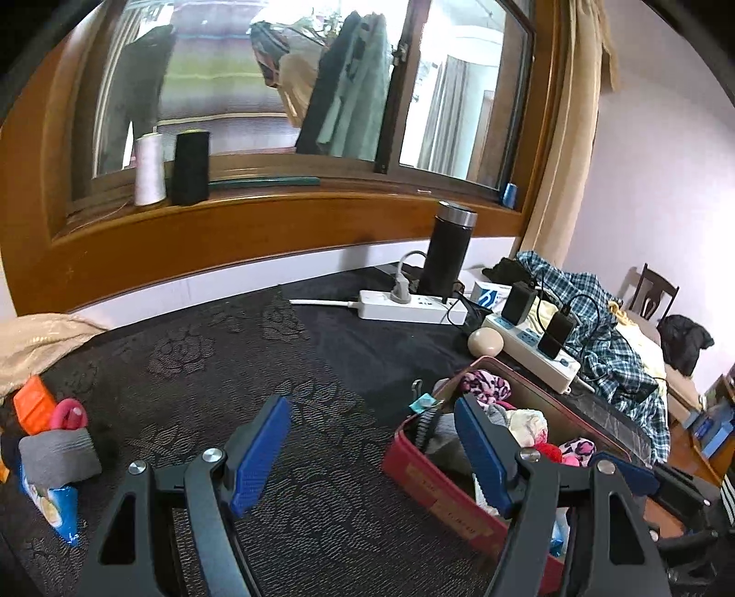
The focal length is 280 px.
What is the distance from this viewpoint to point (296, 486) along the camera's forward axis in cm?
20.8

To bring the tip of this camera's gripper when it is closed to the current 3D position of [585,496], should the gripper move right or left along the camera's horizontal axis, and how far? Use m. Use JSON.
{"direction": "right", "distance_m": 0.065}

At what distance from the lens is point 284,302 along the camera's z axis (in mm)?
408

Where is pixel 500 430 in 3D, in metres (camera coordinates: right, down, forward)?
(0.046, 0.038, 0.088)

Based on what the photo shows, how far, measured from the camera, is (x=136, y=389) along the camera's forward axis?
235 mm

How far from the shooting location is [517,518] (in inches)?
1.97

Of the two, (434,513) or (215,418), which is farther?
(215,418)

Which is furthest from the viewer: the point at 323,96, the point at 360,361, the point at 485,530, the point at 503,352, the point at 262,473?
the point at 323,96

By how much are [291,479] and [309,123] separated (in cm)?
80.9

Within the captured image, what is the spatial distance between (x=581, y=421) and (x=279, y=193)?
0.535 m

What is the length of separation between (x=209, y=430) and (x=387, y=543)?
19.4 cm

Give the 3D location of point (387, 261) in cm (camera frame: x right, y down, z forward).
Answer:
(3.9, -14.9, 66.9)

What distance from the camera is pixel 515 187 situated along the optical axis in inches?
38.54

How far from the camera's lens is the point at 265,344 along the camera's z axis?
0.345 meters

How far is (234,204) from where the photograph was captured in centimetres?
36.2

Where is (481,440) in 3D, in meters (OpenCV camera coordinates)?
(0.038, 0.040, 0.086)

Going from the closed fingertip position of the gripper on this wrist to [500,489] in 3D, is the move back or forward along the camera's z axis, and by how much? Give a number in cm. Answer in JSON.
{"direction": "back", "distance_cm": 6.7}

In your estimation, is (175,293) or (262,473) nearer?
(262,473)

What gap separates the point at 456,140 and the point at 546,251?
2.195 ft

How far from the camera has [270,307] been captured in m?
0.394

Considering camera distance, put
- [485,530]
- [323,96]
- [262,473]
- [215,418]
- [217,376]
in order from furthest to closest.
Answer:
[323,96]
[217,376]
[215,418]
[485,530]
[262,473]

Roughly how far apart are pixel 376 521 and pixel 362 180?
0.638 meters

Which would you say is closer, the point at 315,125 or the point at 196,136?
the point at 196,136

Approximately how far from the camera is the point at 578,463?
0.676ft

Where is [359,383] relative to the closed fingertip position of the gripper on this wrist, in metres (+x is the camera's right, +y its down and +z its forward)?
(-0.014, 0.036, 0.198)

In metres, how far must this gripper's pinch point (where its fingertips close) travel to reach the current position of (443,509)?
0.142

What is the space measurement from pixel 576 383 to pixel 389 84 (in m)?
0.785
